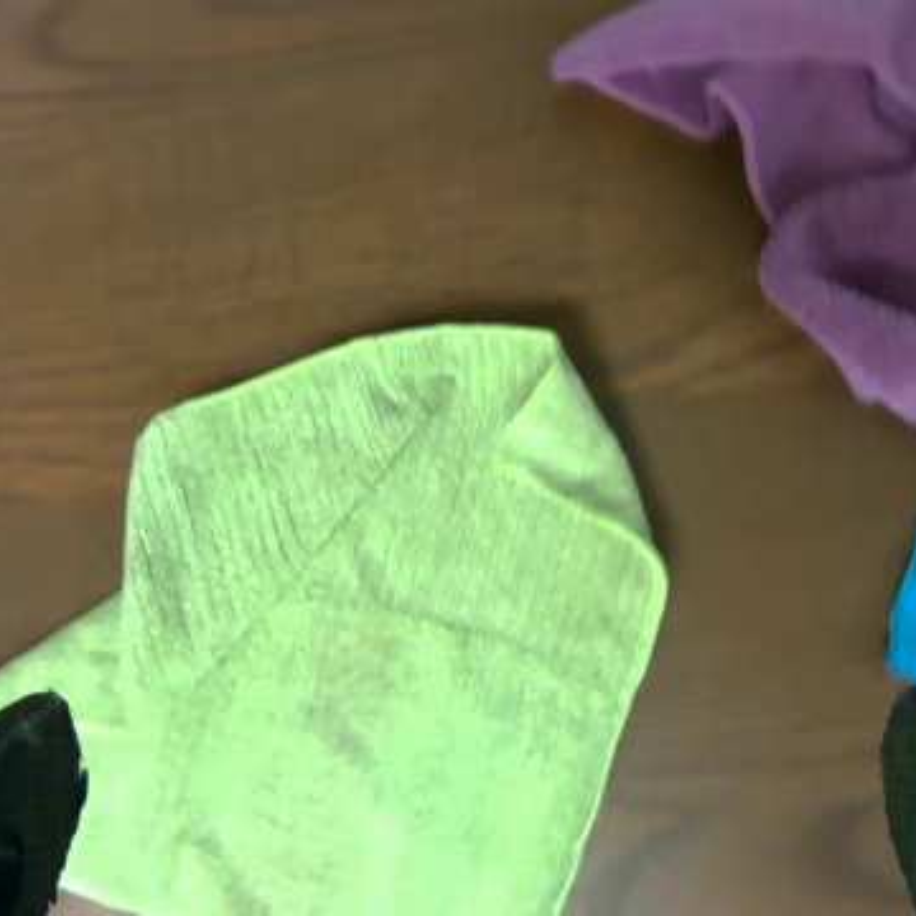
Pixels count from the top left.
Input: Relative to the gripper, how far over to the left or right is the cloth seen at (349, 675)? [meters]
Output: 0.054 meters to the left to line up with the cloth seen at (349, 675).
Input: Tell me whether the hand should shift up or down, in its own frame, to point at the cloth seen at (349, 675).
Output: For pointing at the cloth seen at (349, 675), the required vertical shift in gripper coordinates is down.
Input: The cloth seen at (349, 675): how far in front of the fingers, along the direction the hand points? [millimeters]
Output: The cloth seen at (349, 675): 221 millimeters.
